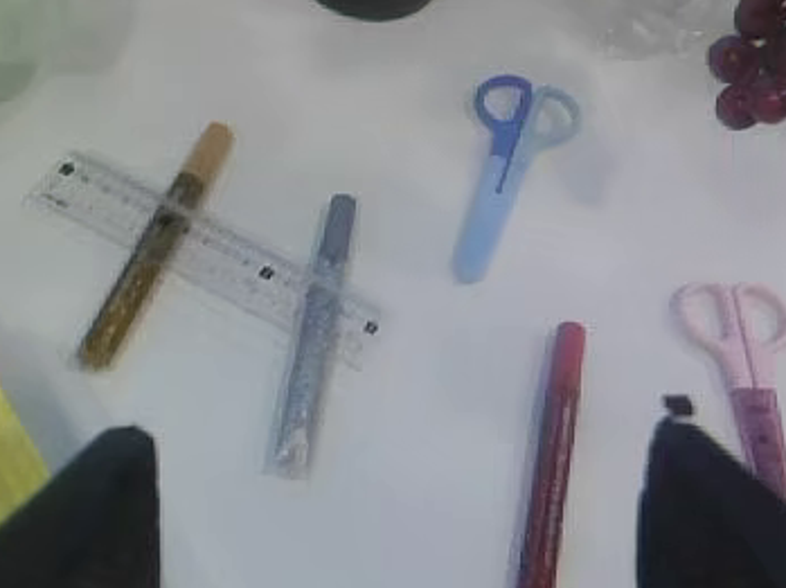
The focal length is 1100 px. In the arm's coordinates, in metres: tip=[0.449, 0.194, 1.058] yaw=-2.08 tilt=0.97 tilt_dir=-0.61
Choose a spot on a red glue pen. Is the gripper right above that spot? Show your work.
Red glue pen: pixel (546, 474)
Going straight down, the gripper lands: below the picture
Gap right in the picture ≈ 0.106 m
Gap up in the picture ≈ 0.116 m
Picture right, in the arm's axes = (cos(yaw), sin(yaw)) = (cos(-2.08), sin(-2.08)) = (-0.487, -0.873)
Picture up, in the arm's axes = (-sin(yaw), cos(yaw)) = (0.873, -0.487)
Move = gap right * picture right + gap up * picture up = 0.106 * (-0.487, -0.873) + 0.116 * (0.873, -0.487) = (0.050, -0.149) m
Target = tip + move = (0.449, 0.194) + (0.050, -0.149) = (0.499, 0.045) m
Distance to move = sqrt(0.050^2 + (-0.149)^2) = 0.157 m
Lined up (within 0.02 m)? 0.157 >= 0.02, so no
